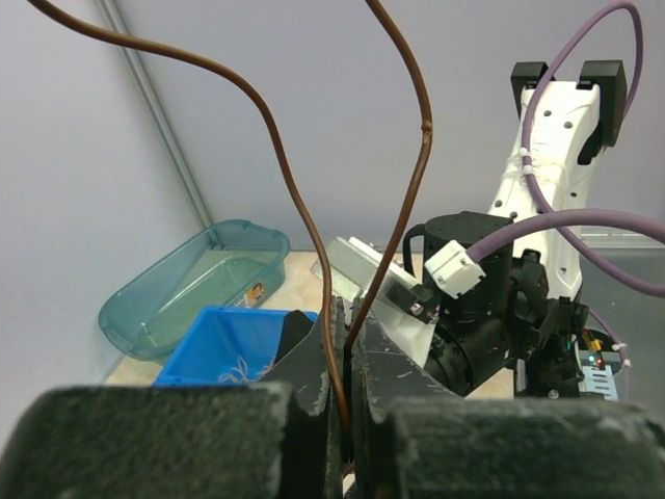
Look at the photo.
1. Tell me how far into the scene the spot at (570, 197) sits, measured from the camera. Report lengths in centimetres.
46.5
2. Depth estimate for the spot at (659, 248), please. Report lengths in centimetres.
79.7
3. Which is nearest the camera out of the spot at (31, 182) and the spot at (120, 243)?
spot at (31, 182)
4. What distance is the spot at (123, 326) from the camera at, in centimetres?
87.5
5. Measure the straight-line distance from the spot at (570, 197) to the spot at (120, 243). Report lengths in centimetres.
80.7
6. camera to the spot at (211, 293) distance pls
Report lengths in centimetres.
96.9
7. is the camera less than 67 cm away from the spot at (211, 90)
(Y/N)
N
